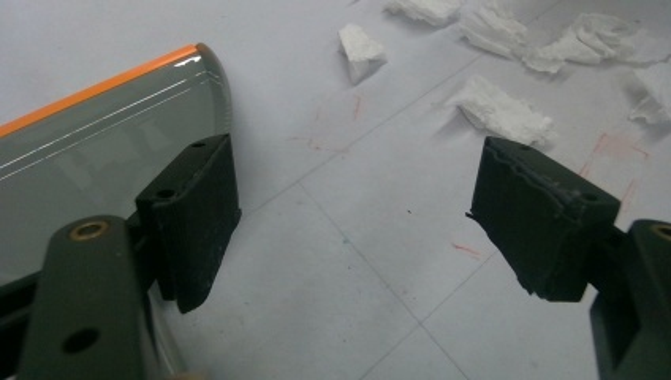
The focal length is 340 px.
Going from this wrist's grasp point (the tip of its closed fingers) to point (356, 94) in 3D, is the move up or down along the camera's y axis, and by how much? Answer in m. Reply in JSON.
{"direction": "up", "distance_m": 0.055}

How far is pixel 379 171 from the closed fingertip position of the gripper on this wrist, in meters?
0.082

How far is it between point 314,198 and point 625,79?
0.206 meters

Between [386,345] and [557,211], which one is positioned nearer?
[557,211]

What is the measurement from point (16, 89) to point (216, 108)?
5.39 inches

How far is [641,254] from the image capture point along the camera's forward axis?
0.208 ft

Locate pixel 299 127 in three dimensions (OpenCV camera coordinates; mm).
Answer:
(-21, -37, 203)

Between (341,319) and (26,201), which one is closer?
(341,319)

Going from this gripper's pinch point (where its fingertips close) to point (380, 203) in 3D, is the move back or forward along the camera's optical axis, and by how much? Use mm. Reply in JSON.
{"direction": "forward", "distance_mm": 71}

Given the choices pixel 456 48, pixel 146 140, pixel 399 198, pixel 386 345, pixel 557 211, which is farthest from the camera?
pixel 456 48

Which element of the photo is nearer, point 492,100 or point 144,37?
point 492,100

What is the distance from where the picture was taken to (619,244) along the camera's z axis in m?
0.072

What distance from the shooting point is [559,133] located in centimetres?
19.4

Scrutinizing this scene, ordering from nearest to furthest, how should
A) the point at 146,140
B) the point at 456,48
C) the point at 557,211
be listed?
1. the point at 557,211
2. the point at 146,140
3. the point at 456,48

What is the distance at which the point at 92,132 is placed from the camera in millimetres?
204

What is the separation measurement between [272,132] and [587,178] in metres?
0.174

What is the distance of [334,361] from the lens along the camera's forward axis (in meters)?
0.144

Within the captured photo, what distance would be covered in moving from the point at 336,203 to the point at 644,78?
19.2 cm

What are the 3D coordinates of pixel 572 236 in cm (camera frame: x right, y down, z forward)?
(5.1, 1.0, 7.4)

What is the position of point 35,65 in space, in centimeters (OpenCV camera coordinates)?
(-20.6, -8.5, 23.4)

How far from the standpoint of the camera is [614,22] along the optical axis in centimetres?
23.0

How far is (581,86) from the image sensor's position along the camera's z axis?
0.688 ft

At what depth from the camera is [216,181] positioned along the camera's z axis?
0.091 metres

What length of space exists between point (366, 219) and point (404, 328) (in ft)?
0.177

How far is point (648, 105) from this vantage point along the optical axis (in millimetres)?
196

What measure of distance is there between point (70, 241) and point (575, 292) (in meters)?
0.111

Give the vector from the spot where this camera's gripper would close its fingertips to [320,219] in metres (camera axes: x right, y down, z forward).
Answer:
(-0.012, 0.019, 0.068)
